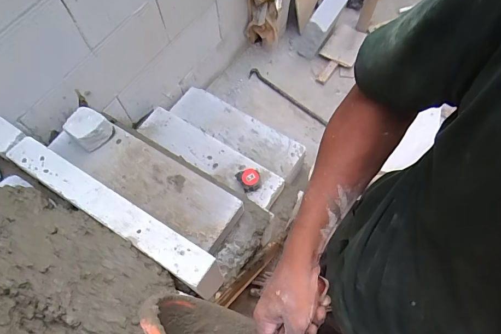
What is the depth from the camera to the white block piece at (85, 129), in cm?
100.8
